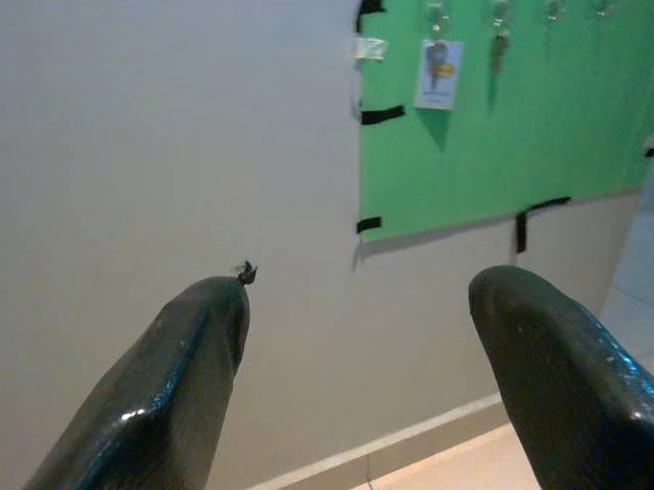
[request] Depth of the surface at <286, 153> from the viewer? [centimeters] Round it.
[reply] 51cm.
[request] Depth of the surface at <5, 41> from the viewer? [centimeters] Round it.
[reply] 37cm.
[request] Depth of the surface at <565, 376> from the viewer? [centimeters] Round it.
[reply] 6cm.
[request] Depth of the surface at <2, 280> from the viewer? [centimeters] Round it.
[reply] 45cm.
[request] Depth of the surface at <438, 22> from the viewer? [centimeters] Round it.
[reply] 50cm.
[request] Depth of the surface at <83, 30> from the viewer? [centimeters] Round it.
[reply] 39cm.
